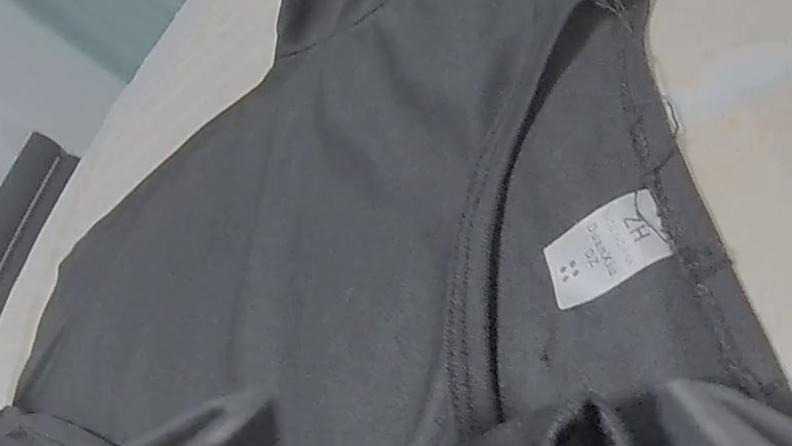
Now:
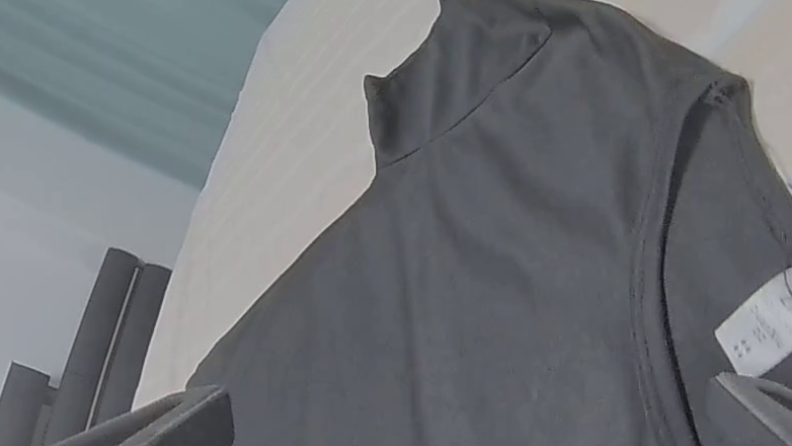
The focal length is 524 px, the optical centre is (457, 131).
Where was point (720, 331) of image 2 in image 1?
[550, 249]
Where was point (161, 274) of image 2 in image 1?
[73, 162]
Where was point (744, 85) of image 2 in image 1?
out of view
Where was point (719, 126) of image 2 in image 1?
[607, 33]
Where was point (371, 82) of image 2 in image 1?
out of view
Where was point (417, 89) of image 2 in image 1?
out of view
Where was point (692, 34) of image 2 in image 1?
out of view
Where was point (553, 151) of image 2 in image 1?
[437, 48]
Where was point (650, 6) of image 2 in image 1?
out of view
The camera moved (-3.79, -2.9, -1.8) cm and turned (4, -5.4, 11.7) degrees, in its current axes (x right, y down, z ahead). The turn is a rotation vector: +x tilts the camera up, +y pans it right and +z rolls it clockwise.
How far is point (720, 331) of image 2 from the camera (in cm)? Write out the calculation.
Same point in image 1: (550, 249)
Lens distortion: too large to triangulate
Depth ≈ 14.6 cm
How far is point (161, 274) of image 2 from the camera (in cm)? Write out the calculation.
Same point in image 1: (73, 162)
Lens distortion: too large to triangulate
Depth ≈ 212.2 cm
